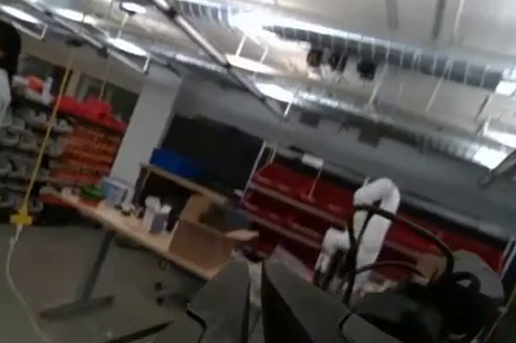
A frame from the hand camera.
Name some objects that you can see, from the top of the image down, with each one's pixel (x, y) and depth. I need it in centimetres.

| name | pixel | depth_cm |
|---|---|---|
| red shelf | [91, 150] | 465.1 |
| blue bin | [166, 159] | 501.3 |
| red shelf | [294, 212] | 462.1 |
| cardboard box | [204, 245] | 237.2 |

